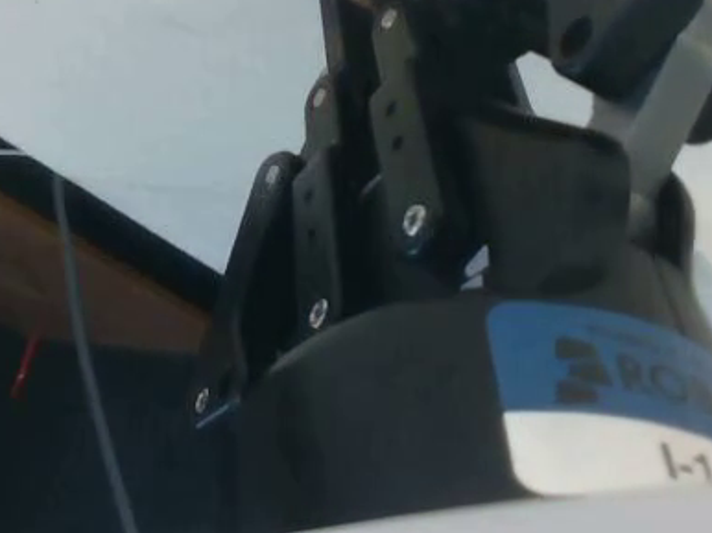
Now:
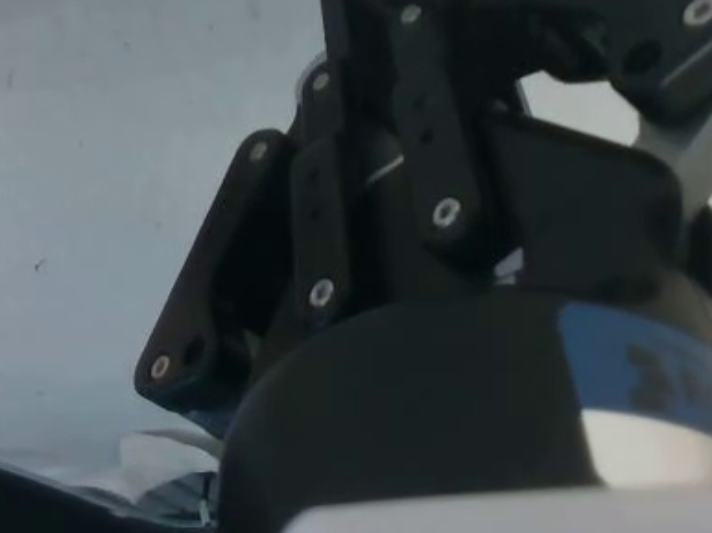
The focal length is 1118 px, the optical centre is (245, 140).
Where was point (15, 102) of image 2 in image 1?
out of view
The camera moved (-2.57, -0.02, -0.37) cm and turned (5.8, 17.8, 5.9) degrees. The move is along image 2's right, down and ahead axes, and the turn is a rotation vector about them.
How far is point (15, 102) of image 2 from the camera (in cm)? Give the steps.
Match in image 1: out of view, so can't triangulate
Depth ≈ 43.6 cm
